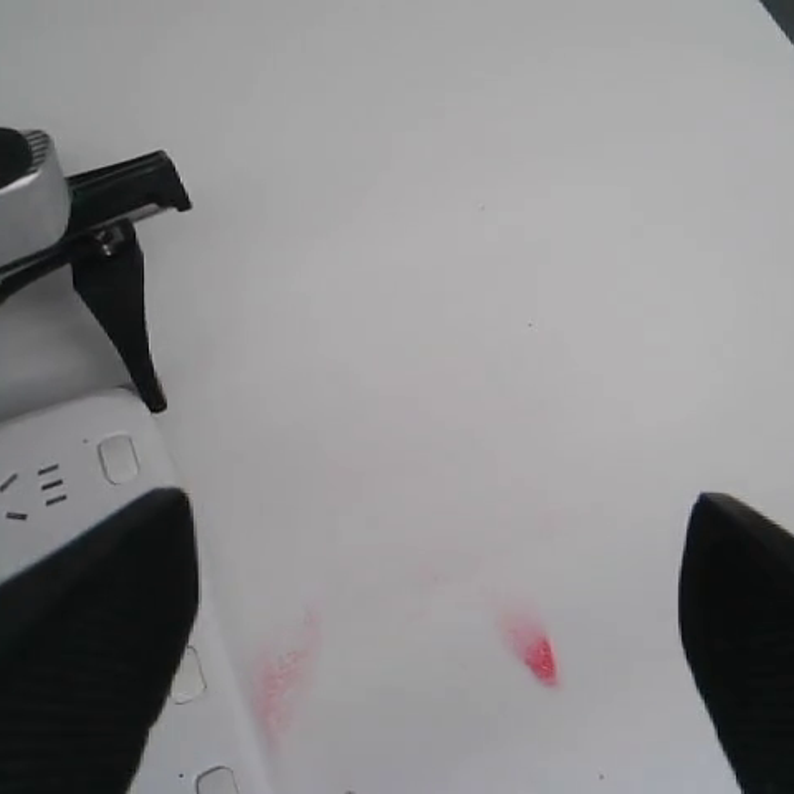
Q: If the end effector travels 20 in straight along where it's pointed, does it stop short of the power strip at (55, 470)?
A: no
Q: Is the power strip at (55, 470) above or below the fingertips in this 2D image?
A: above
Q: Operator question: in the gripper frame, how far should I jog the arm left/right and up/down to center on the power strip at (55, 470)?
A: left 14.1 cm, down 7.3 cm
